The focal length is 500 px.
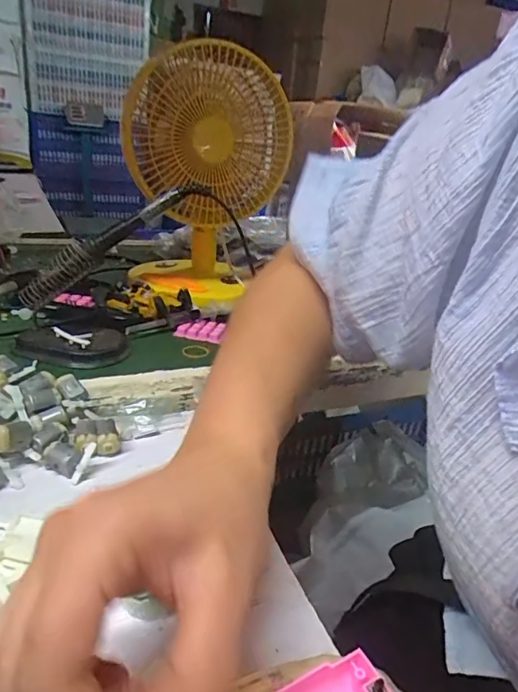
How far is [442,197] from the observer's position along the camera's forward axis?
0.810 ft

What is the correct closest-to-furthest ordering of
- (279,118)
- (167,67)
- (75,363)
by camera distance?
(75,363) < (167,67) < (279,118)

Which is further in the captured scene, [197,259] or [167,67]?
[197,259]

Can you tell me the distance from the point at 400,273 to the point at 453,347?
68mm

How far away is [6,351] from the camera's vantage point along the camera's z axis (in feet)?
1.764

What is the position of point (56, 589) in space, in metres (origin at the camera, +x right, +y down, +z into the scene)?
(-0.060, 0.072, 0.147)

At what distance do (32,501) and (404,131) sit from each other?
13.52 inches

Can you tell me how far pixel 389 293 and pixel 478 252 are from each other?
75mm

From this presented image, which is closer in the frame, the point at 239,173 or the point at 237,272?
the point at 239,173

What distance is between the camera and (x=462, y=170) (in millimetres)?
237

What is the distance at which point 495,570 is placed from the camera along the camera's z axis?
0.230 metres

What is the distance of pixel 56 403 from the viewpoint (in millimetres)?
407

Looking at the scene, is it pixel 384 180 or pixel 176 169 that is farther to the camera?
pixel 176 169

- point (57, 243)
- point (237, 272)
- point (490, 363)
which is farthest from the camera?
point (57, 243)

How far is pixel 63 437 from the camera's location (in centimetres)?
38.8

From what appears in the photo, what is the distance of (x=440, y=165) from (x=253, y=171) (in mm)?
480

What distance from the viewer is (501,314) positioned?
0.747ft

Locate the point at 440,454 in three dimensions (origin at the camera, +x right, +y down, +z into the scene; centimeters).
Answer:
(9.5, 5.6, 26.0)

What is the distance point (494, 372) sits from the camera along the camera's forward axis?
23.1 centimetres

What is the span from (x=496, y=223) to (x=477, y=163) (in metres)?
0.029

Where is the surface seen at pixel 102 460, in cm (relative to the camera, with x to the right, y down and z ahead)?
(-12.1, 8.9, 38.7)

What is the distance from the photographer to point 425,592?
35.0 centimetres

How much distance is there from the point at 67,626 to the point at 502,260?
0.226 meters
